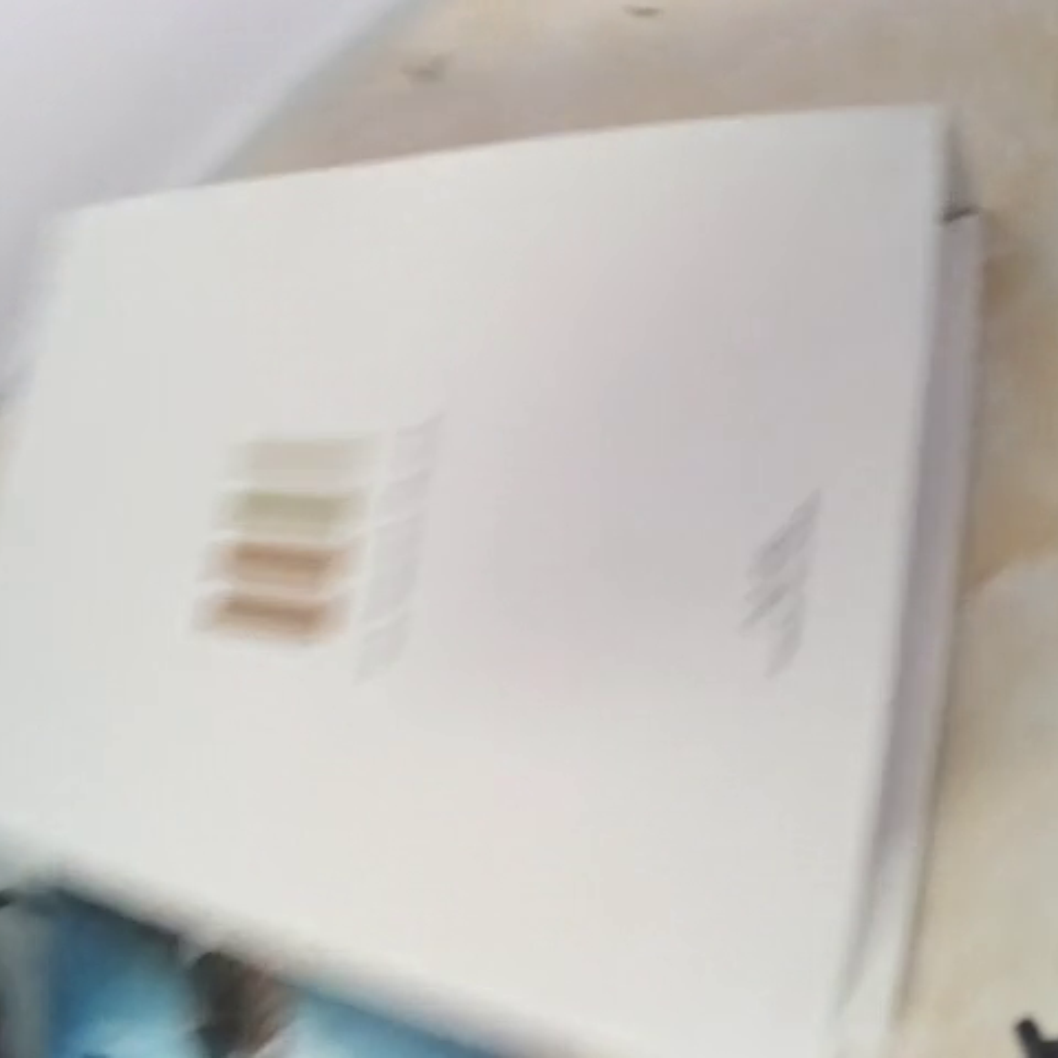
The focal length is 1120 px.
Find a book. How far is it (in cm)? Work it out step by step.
Position in the image: (455, 638)
Edge pixels: (411, 1009), (498, 147)
Apparent size = sqrt((498 - 411)^2 + (1009 - 147)^2) = 866 px
Actual size ≈ 16.1 cm
Distance from the camera = focal length * actual size / apparent size = 1120 * 16.1 / 866 = 20.8 cm
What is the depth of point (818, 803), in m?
0.161
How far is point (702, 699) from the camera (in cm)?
17.4
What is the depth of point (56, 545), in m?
0.253
